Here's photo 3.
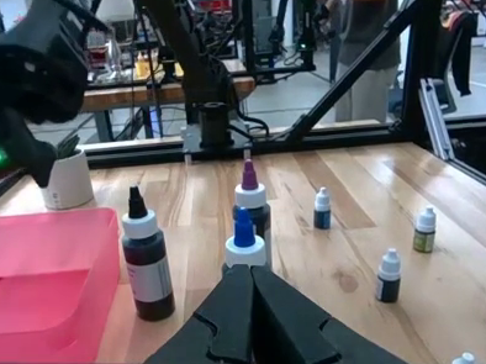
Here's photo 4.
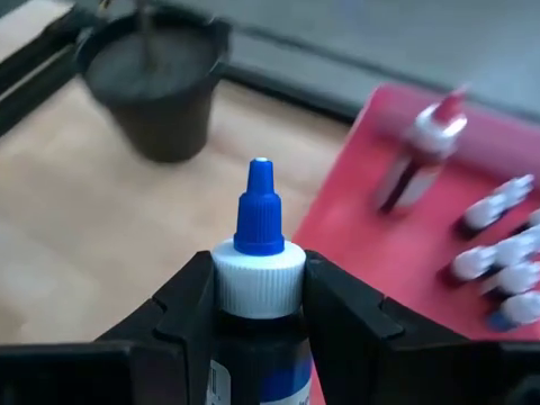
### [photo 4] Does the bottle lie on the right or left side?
right

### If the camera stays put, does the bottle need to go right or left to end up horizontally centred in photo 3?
right

